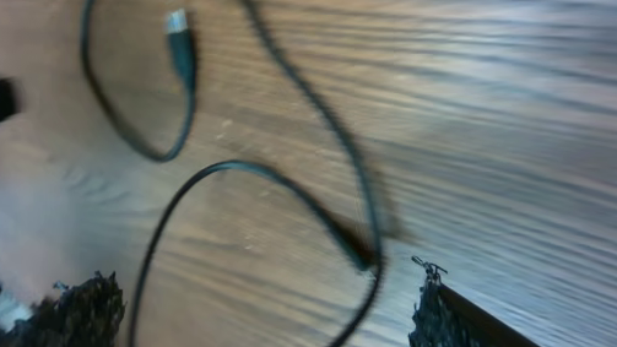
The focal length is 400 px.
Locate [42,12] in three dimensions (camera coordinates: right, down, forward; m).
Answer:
(-0.240, -0.145, 0.330)

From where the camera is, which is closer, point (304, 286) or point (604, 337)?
point (604, 337)

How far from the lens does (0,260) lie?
1.792ft

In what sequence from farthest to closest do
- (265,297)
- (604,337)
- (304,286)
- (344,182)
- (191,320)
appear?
(191,320) → (265,297) → (304,286) → (344,182) → (604,337)

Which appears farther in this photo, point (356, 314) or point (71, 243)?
point (71, 243)

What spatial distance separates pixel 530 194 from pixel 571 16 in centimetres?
6.5

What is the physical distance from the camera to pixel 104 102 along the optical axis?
1.008 ft

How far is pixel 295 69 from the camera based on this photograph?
0.205 m

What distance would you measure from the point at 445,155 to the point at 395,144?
0.022 metres

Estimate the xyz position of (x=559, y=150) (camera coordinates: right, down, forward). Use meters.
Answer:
(0.092, -0.009, 0.153)

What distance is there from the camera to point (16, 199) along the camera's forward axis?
18.18 inches

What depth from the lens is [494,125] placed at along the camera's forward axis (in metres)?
0.162

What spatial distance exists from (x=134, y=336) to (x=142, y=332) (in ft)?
0.062

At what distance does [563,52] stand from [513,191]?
0.054 m

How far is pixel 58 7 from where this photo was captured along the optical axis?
0.313 m

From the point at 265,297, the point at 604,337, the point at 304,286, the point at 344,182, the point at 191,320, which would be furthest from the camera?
the point at 191,320

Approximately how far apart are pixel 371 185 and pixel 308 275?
7.1 centimetres

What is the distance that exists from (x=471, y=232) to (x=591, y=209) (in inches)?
1.69

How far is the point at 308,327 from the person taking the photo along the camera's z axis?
24.4cm

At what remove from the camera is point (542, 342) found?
6.86 inches

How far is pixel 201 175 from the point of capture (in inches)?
10.38

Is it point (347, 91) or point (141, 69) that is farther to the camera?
point (141, 69)

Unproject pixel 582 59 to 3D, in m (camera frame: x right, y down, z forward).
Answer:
(0.094, -0.039, 0.143)
